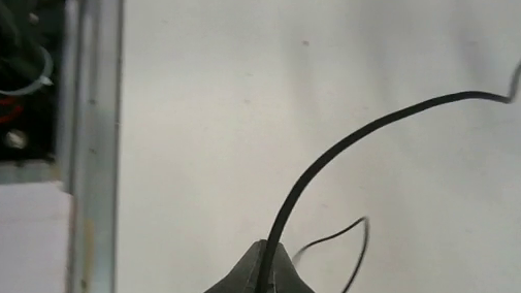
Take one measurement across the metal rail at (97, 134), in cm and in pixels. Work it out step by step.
Physical size: about 4.0 cm
Edges: (76, 134), (117, 135)
Size in pixels = sqrt((117 - 76)^2 + (135 - 134)^2) = 41 px
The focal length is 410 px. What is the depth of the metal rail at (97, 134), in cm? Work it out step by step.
Distance from the camera = focal length * physical size / size in pixels = 410 * 4.0 / 41 = 40.0 cm
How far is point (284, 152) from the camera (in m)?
0.426
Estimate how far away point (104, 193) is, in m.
0.387
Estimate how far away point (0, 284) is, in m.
0.350
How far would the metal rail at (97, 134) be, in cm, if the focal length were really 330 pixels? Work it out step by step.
Distance from the camera = focal length * physical size / size in pixels = 330 * 4.0 / 41 = 32.2 cm
